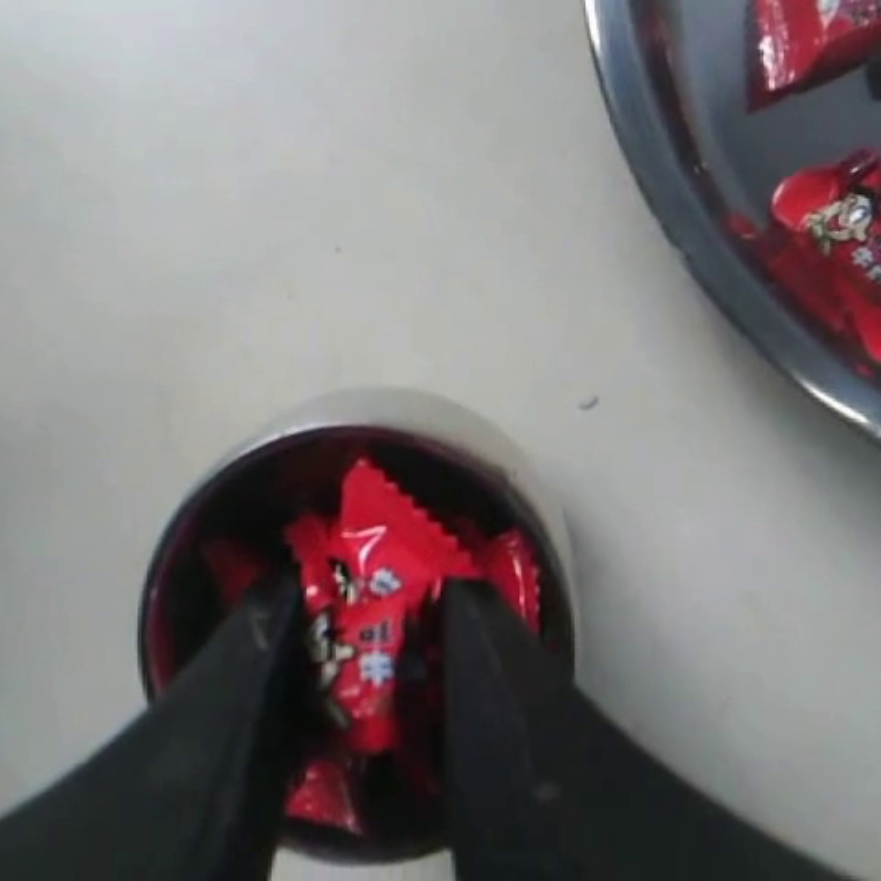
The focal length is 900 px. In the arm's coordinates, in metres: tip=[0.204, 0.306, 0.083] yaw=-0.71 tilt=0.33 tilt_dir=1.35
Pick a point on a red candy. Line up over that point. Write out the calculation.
Red candy: at (812, 41)
Where the gripper would land: (375, 643)
Gap right in the image ≈ 0.075 m
Gap up in the image ≈ 0.103 m
Image right, in the arm's axes = (cos(yaw), sin(yaw)) = (cos(-0.71), sin(-0.71)) = (0.758, -0.652)
Image up, in the arm's axes = (-sin(yaw), cos(yaw)) = (0.652, 0.758)
Move = gap right · image right + gap up · image up = 0.075 · (0.758, -0.652) + 0.103 · (0.652, 0.758) = (0.124, 0.029) m
Goal = tip + move = (0.204, 0.306) + (0.124, 0.029) = (0.328, 0.335) m
Length of the move = √(0.124² + 0.029²) = 0.127 m
Lined up before the move (within 0.02 m)? 0.127 ≥ 0.02, so no
